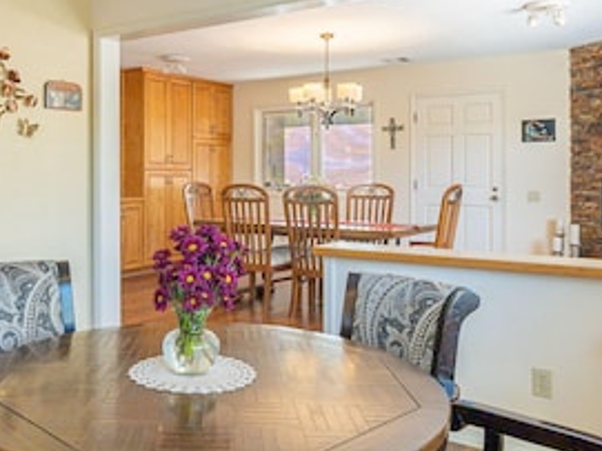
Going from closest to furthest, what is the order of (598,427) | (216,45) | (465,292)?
(465,292) → (598,427) → (216,45)

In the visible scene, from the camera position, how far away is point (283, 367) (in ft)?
5.37

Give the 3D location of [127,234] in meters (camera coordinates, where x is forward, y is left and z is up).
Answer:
(6.61, 1.93, -0.09)

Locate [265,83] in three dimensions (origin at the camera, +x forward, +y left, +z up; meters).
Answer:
(7.92, 0.50, 1.88)

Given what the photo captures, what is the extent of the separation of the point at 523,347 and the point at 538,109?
4.38m

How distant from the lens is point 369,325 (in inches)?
79.8

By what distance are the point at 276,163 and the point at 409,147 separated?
5.75 feet

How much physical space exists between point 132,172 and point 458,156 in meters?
3.61

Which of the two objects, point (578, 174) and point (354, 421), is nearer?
point (354, 421)

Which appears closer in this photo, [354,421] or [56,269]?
[354,421]

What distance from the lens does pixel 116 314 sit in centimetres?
391

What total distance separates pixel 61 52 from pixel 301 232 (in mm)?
2130

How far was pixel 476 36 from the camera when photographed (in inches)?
224

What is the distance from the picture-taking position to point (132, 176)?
678cm

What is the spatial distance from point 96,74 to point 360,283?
248 centimetres

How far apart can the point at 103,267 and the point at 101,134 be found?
85 centimetres

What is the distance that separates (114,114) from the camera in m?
3.83

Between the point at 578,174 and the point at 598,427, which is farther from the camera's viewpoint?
the point at 578,174

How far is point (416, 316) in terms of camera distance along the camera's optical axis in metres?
1.91

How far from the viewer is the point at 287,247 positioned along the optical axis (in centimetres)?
502

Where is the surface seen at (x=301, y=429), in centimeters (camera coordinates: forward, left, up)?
(128, 1, -40)

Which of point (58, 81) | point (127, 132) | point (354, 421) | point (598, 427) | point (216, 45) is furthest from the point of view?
point (127, 132)

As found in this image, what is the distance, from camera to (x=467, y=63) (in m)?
6.81
